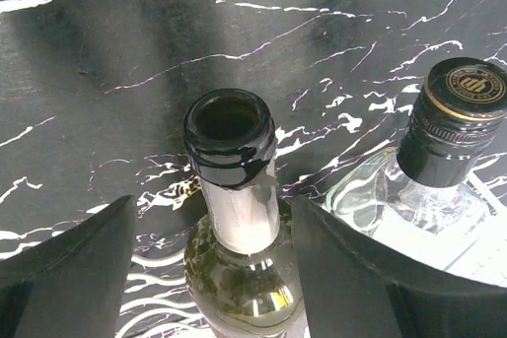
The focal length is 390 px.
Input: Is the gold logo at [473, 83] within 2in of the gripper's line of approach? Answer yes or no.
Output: no
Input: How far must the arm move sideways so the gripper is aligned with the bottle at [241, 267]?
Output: right by 1.3cm
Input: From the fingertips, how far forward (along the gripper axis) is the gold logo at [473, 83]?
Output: 2.0cm
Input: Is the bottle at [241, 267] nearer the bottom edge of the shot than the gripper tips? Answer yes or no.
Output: yes
